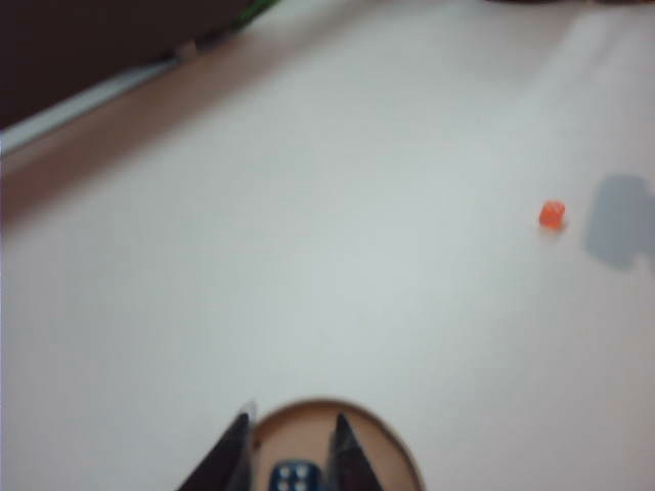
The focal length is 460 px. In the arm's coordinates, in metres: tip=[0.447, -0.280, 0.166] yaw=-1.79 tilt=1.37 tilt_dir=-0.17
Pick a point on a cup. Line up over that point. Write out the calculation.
Cup: pixel (384, 438)
Where the gripper would land: (310, 474)
Gap right in the picture ≈ 0.017 m
Gap up in the picture ≈ 0.011 m
Picture right, in the arm's axes = (cos(yaw), sin(yaw)) = (cos(-1.79), sin(-1.79)) = (-0.217, -0.976)
Picture up, in the arm's axes = (-sin(yaw), cos(yaw)) = (0.976, -0.217)
Move = gap right × picture right + gap up × picture up = 0.017 × (-0.217, -0.976) + 0.011 × (0.976, -0.217) = (0.007, -0.019) m
Target = tip + move = (0.447, -0.280) + (0.007, -0.019) = (0.454, -0.299) m
Length of the move = √(0.007² + (-0.019)²) = 0.02025 m
Lined up before the move (within 0.02 m)? 0.02025 ≥ 0.02, so no
